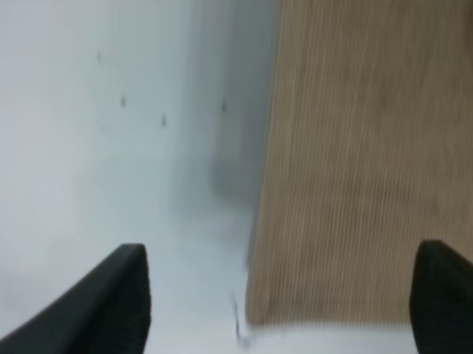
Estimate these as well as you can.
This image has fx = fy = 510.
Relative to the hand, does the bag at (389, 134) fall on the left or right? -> Right
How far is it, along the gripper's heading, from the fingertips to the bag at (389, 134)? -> 0.130 metres
